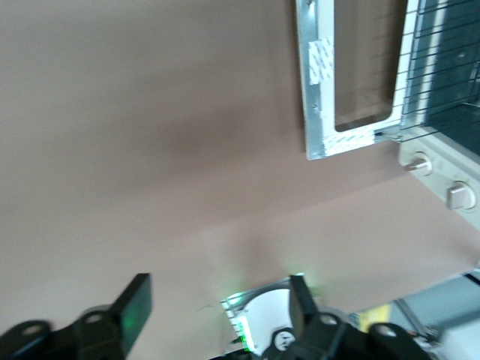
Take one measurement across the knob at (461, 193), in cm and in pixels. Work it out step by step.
Actual size ≈ 3.3 cm
Opposite edges: (461, 181), (461, 208)
Size in pixels = 208 - 181 = 27 px
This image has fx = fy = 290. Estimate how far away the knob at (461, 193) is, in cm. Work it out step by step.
Distance = focal length * actual size / size in pixels = 290 * 3.3 / 27 = 35.4 cm
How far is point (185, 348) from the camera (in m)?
0.73
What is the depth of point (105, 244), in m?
0.47
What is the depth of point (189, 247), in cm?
52.3
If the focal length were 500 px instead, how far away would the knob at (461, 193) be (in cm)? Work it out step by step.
Distance = focal length * actual size / size in pixels = 500 * 3.3 / 27 = 61.1 cm
